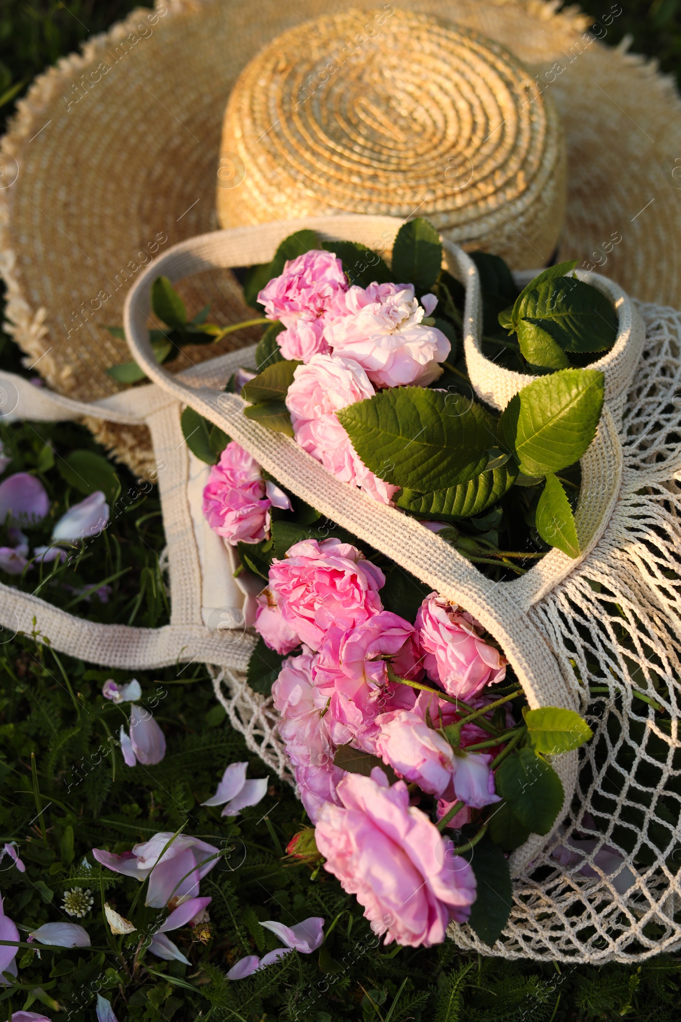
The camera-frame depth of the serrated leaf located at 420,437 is 0.409 m.
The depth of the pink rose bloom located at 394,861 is 0.354 m.
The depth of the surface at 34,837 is 0.512 m.
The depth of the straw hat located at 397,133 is 0.603 m.
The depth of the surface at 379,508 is 0.447 m.
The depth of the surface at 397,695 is 0.429 m.
